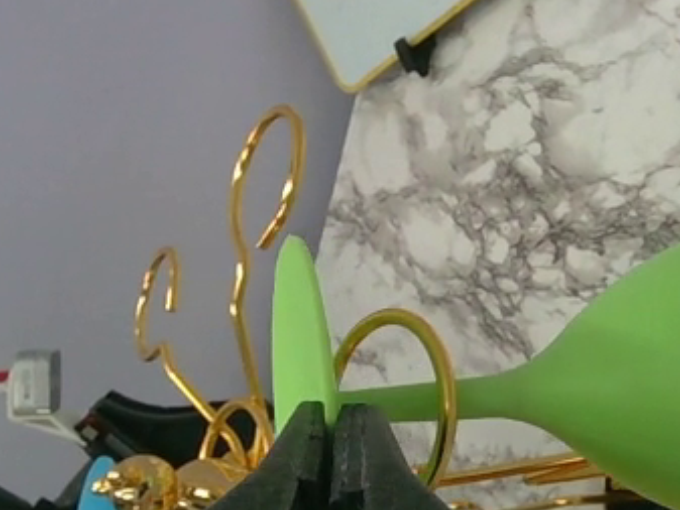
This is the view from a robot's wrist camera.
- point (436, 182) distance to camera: 69.9 cm
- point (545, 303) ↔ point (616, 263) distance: 6.5 cm
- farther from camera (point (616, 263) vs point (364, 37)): point (364, 37)
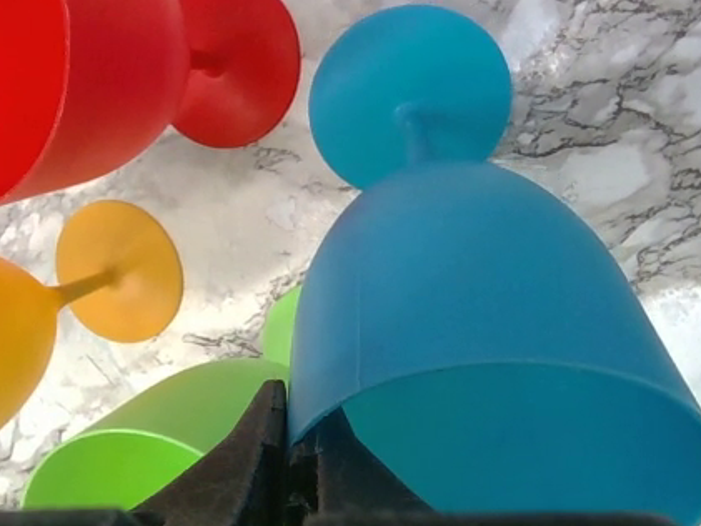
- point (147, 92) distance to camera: 17.1 cm
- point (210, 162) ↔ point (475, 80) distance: 12.7 cm
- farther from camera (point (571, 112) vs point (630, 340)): point (571, 112)
